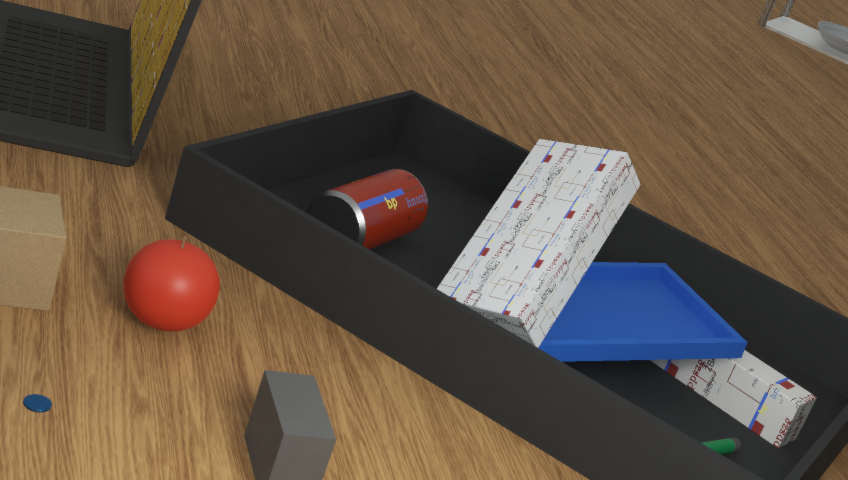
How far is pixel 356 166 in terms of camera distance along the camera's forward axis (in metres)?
1.568

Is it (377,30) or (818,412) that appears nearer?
(818,412)

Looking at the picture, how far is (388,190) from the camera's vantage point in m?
1.371

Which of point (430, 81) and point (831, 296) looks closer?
point (831, 296)

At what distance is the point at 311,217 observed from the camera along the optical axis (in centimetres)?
124.4

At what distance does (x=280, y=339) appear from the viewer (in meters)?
1.196

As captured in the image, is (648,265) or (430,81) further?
(430,81)

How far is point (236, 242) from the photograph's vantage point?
128.5cm

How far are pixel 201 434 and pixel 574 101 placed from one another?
111.5cm

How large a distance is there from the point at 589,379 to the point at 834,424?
0.227 m

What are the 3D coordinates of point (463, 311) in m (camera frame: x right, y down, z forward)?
(0.032, 0.059, 1.179)

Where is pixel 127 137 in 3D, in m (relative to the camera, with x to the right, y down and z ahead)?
(-0.294, -0.102, 1.427)

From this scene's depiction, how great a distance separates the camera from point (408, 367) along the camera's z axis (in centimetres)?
121.9

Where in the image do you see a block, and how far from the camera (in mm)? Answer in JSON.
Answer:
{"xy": [289, 429], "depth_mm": 975}

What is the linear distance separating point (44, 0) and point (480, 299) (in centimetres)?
80.2

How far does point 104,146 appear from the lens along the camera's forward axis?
1.391 meters

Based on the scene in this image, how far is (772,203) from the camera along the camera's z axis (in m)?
1.910

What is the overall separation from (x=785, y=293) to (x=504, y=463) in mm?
449

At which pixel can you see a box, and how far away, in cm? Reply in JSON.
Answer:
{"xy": [542, 236], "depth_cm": 122.8}
